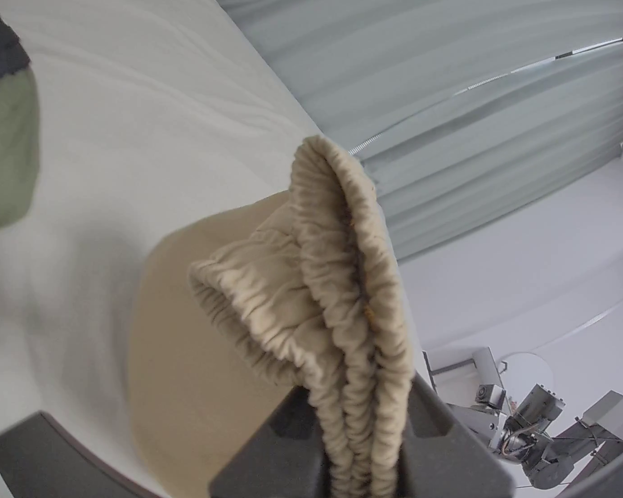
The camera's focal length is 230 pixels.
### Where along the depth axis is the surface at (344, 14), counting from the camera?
about 0.65 m

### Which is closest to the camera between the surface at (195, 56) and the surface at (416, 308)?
the surface at (195, 56)

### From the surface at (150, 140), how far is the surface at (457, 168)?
about 1.59 m

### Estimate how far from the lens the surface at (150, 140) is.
about 0.28 m

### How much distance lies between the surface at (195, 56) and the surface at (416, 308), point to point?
about 2.24 m

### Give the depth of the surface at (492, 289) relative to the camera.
about 1.63 m

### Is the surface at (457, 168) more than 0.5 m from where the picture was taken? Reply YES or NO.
YES

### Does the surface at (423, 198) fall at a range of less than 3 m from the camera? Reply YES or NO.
YES

